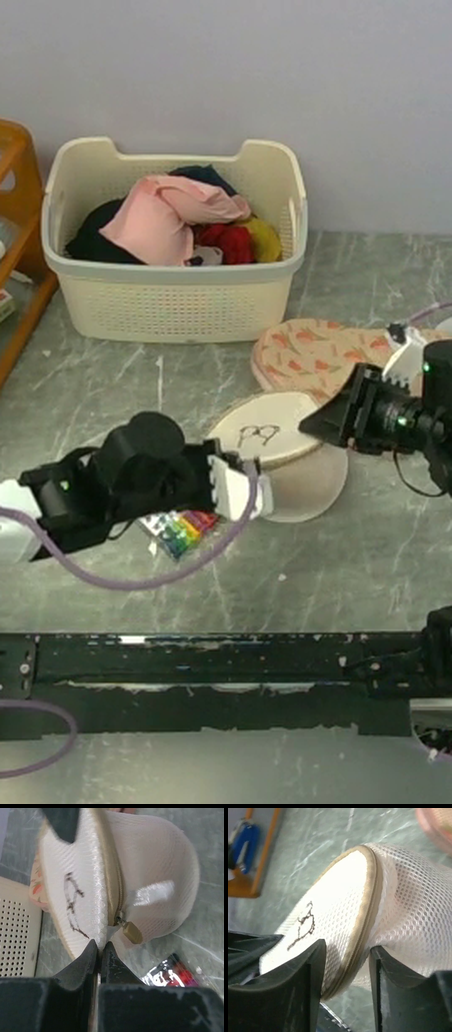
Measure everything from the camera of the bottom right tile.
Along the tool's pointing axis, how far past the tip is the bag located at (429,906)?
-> 0.022 metres
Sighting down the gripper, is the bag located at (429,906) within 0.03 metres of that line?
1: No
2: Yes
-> 1
